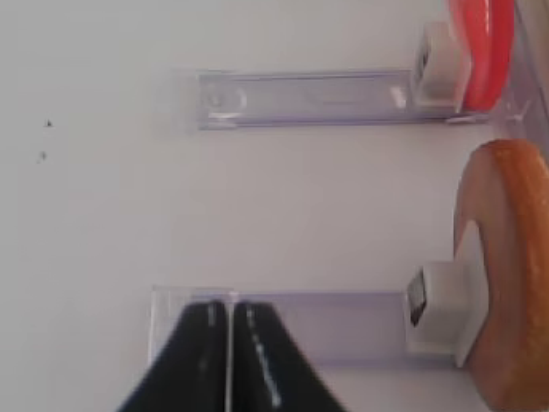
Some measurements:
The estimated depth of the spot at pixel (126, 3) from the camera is 16in.
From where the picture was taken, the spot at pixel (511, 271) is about 10in away.
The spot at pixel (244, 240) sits 13in from the camera.
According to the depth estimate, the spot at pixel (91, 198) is 14in from the camera.
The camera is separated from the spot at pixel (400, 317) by 13in.
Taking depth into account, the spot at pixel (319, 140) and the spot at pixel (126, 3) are 5in apart.
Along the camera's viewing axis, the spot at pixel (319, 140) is 15in out.
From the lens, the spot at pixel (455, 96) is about 14in away.
